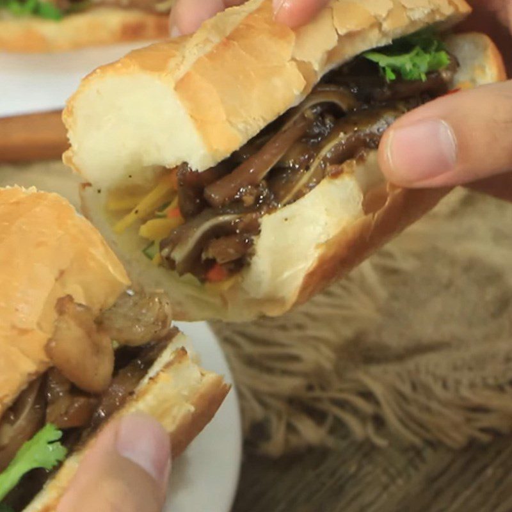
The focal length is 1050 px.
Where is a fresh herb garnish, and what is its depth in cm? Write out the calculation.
Position in the image: (411, 57)
Opposite edges: (367, 58), (446, 52)
Span in pixels = √((446 - 367)² + (58 - 52)²) = 79 px
True span ≈ 2.2 cm
Distance from the camera = focal length · true span / span in pixels = 1050 · 2.2 / 79 = 29.2 cm
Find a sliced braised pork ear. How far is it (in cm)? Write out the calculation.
Position in the image: (256, 164)
Opposite edges: (210, 204), (310, 118)
Span in pixels = √((310 - 210)² + (204 - 118)²) = 132 px
True span ≈ 3.3 cm
Distance from the camera = focal length · true span / span in pixels = 1050 · 3.3 / 132 = 26.2 cm
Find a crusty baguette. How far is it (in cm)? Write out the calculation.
Position in the image: (316, 228)
Opposite edges: (175, 305), (502, 78)
Span in pixels = √((502 - 175)² + (305 - 78)²) = 398 px
True span ≈ 10.2 cm
Distance from the camera = focal length · true span / span in pixels = 1050 · 10.2 / 398 = 26.9 cm
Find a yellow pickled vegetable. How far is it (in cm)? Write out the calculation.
Position in the image: (148, 204)
Opposite edges: (115, 231), (172, 183)
Span in pixels = √((172 - 115)² + (231 - 183)²) = 75 px
True span ≈ 2.0 cm
Distance from the camera = focal length · true span / span in pixels = 1050 · 2.0 / 75 = 28.0 cm
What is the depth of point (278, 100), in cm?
25.7
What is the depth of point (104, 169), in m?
0.28
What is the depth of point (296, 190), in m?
0.27
